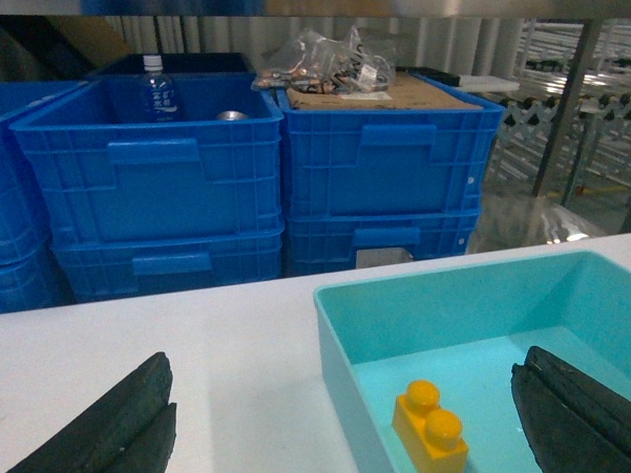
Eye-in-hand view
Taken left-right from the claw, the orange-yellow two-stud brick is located 7.7 centimeters right.
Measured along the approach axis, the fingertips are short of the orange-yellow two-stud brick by 12.8 centimeters.
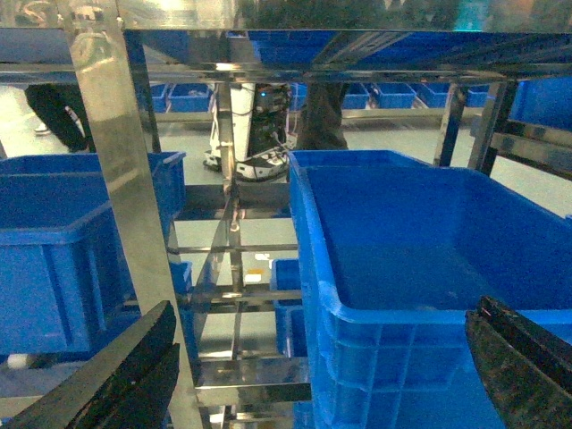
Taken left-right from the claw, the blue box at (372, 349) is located 5.0 centimeters right.
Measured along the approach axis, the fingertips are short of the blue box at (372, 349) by 11.0 centimeters.
